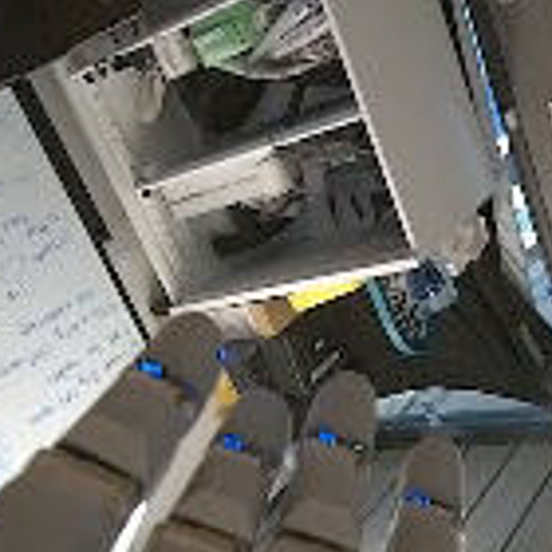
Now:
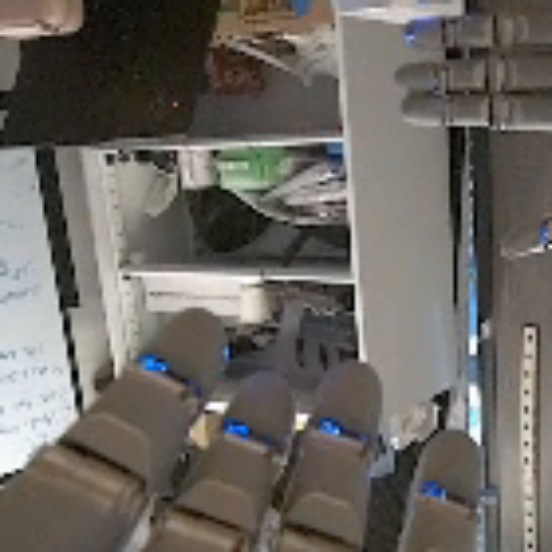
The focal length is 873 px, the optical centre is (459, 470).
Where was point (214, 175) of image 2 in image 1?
[194, 55]
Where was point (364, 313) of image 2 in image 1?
[382, 144]
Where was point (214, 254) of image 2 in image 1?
[221, 139]
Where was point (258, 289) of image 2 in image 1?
[272, 160]
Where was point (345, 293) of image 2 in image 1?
[357, 133]
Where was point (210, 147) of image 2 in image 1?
[180, 26]
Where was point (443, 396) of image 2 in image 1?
[486, 206]
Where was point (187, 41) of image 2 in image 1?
out of view
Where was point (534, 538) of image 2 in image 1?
out of view
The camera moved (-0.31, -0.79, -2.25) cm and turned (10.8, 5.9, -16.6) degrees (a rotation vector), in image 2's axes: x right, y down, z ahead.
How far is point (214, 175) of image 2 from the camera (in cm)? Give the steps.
Match in image 1: (194, 55)
Lens distortion: small, but non-square pixels can throw off triangulation
Depth by eye ≈ 223.0 cm
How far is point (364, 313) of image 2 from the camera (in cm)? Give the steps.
Match in image 1: (382, 144)
Lens distortion: small, but non-square pixels can throw off triangulation
Depth by eye ≈ 202.6 cm
